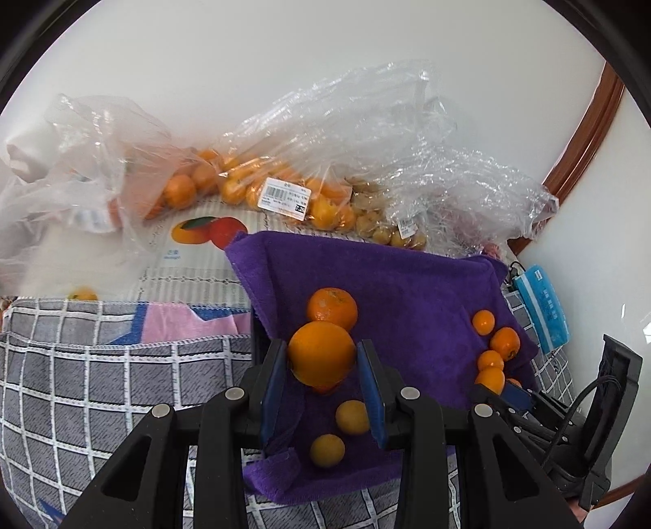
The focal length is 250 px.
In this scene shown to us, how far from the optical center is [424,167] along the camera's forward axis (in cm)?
27.3

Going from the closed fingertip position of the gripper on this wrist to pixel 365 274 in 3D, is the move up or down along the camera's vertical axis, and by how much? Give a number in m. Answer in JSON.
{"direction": "up", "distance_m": 0.042}

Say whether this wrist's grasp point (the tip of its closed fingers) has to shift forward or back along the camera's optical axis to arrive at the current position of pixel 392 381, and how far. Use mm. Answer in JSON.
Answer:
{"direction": "back", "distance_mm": 47}

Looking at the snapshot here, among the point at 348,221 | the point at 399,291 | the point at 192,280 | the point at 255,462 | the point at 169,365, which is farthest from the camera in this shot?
the point at 348,221

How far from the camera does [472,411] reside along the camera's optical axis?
63mm

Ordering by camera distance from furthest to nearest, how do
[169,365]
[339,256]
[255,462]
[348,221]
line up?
[348,221], [339,256], [169,365], [255,462]

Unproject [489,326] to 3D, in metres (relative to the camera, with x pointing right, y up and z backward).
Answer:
(0.208, -0.055, -0.254)

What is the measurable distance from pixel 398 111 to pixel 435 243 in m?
0.185

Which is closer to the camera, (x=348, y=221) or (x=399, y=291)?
(x=399, y=291)

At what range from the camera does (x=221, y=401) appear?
7.0cm

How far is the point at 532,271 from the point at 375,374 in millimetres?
436

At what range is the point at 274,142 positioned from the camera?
0.785 feet

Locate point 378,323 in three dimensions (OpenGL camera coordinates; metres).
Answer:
(0.055, -0.039, -0.233)

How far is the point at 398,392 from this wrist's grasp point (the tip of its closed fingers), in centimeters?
6.0

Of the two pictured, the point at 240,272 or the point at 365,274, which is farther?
the point at 365,274

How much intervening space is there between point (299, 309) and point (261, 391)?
0.138 metres

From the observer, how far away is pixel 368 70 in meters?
0.178

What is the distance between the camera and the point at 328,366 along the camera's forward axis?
0.363ft

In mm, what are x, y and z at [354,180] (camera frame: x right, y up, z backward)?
(43, 128, -297)

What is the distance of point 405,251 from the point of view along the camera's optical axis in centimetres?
26.3

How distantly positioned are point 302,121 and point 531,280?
444mm

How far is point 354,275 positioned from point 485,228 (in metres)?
0.226

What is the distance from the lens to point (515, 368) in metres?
0.237

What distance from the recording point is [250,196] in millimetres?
265

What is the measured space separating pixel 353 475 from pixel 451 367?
6.29 inches

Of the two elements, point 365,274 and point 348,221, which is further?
point 348,221

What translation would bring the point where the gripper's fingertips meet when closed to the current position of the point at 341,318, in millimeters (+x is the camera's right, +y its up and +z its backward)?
(17, 6, -63)
